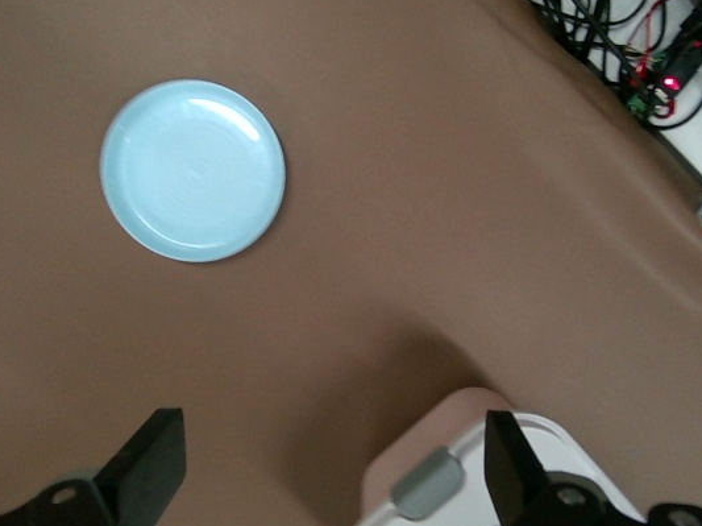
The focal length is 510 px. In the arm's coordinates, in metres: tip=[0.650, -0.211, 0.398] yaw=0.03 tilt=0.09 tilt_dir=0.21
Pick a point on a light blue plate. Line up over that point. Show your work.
Light blue plate: at (194, 168)
Where the gripper would land: (324, 276)
Error right in the picture ~ -0.134 m
Error up in the picture ~ 0.121 m
Picture right, in the arm's axes = (cos(yaw), sin(yaw)) = (cos(0.03), sin(0.03)) = (1.000, 0.030)
Picture up, in the arm's axes = (-sin(yaw), cos(yaw)) = (-0.030, 1.000)
Move = error right * picture right + error up * picture up = -0.134 * (1.000, 0.030) + 0.121 * (-0.030, 1.000) = (-0.138, 0.117) m
New position = tip + move = (0.650, -0.211) + (-0.138, 0.117) = (0.512, -0.094) m
Distance to move = sqrt((-0.138)**2 + 0.117**2) = 0.181 m
Lined up before the move (within 0.02 m)? 0.181 >= 0.02, so no
